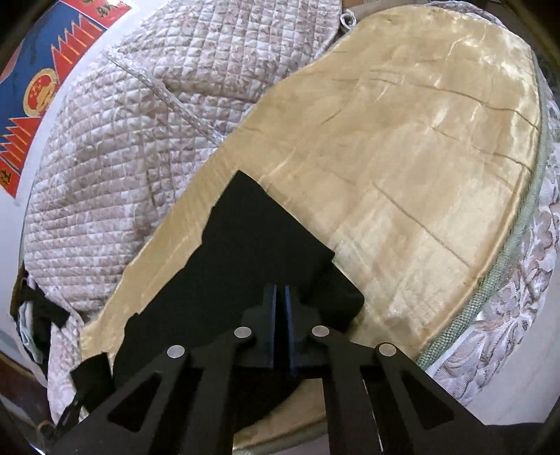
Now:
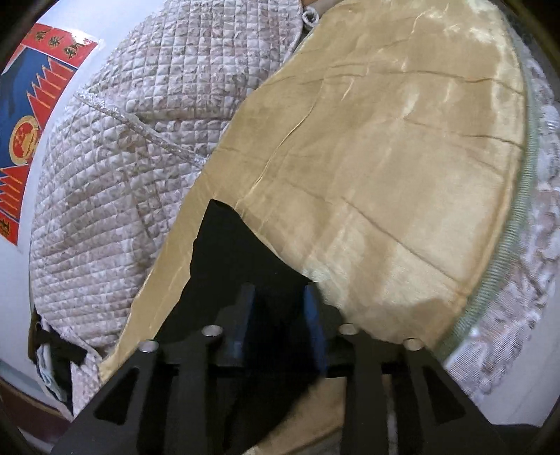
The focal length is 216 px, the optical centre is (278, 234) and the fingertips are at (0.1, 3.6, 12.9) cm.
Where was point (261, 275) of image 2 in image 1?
[286, 245]
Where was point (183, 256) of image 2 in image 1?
[190, 226]
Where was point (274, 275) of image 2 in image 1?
[302, 247]
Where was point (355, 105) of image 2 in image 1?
[389, 108]
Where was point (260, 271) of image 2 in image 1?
[284, 242]
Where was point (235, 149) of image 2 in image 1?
[260, 131]
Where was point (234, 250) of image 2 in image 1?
[259, 218]
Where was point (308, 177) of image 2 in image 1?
[340, 163]
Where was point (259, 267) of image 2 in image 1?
[286, 235]
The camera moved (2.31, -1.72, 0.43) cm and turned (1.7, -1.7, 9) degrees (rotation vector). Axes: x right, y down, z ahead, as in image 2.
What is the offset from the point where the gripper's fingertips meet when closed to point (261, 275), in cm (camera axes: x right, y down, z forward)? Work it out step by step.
Same point in image 1: (286, 245)
Lens distortion: small
Corrected for the turn = (286, 245) rotated by (-1.7, 1.7, -9) degrees = (295, 250)
Disparity in x = 295 - 261 = 34 px
Pixels from centre = 295 - 278 = 17 px
Depth = (focal length * move right - pixels from centre * move ahead) / disparity = (216 * 2.31 - 17 * 0.43) / 34 = (498.96 - 7.31) / 34 = 491.65 / 34 = 14.5 cm
Right of the camera = (x - centre x) * depth / focal length = (261 - 278) * 14.5 / 216 = -1.1 cm
Down from the camera = (y - centre y) * depth / focal length = (275 - 234) * 14.5 / 216 = 2.8 cm
From the fingertips = (right, down, depth) - fingertips = (-1.1, 2.8, 14.5) - (0.1, 3.6, 12.9) = (-1.2, -0.8, 1.6) cm
Between the fingers? no
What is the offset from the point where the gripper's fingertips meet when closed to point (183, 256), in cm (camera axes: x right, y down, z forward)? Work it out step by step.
Same point in image 1: (190, 226)
Lens distortion: too large to triangulate
Depth by eye: about 31.9 cm
Right of the camera: about -15.2 cm
Down from the camera: about 3.4 cm
From the fingertips = (right, down, depth) - fingertips = (-15.2, 3.4, 31.9) - (0.1, 3.6, 12.9) = (-15.3, -0.2, 19.0) cm
Between the fingers? no
